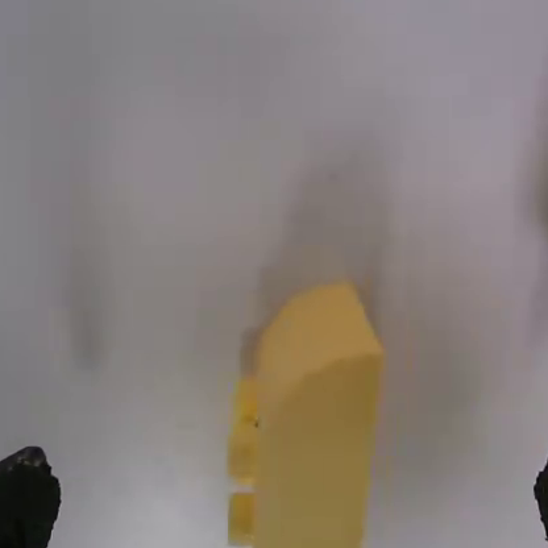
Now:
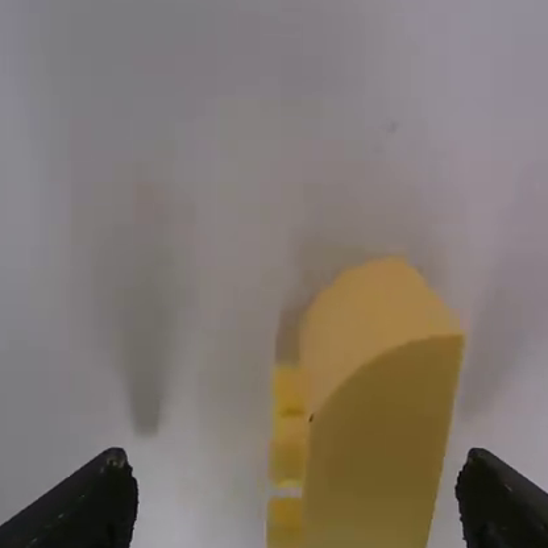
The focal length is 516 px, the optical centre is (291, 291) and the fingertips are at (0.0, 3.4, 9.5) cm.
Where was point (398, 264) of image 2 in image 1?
[341, 290]
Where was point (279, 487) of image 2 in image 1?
[239, 483]
